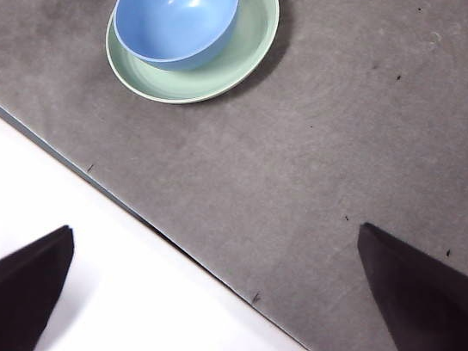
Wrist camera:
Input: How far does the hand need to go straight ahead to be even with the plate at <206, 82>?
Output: 31.4 centimeters
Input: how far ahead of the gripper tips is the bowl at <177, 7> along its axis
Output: 37.8 centimeters
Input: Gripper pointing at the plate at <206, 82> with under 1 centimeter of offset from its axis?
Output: No
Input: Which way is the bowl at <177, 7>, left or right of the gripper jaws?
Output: Left
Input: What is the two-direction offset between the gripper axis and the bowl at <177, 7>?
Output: Left: 4.5 centimeters; up: 5.6 centimeters
